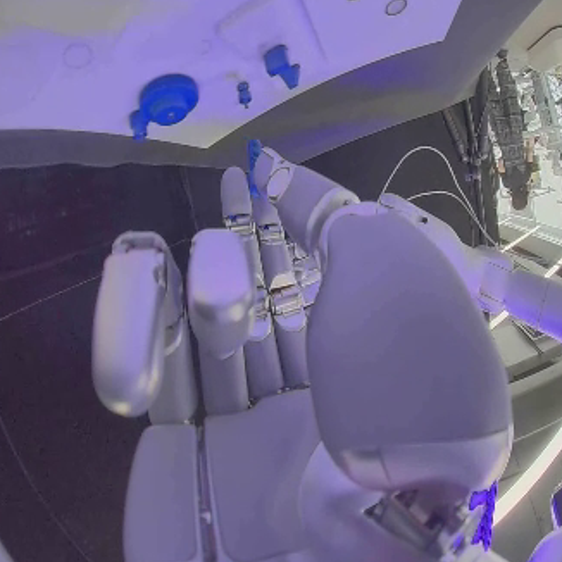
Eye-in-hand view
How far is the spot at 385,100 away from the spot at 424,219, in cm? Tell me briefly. Straight-line distance, the spot at 385,100 to the spot at 424,219: 21.8 cm.
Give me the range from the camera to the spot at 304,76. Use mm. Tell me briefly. The spot at 304,76 is at a depth of 231 mm.
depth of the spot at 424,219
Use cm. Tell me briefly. The distance between the lens and the spot at 424,219 is 31.0 cm.
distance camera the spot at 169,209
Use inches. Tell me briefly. From the viewpoint of this photo, the spot at 169,209 is 32.5 in away.
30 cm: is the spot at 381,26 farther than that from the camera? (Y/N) N
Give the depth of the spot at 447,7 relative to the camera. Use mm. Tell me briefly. The distance between the lens and the spot at 447,7 is 125 mm.
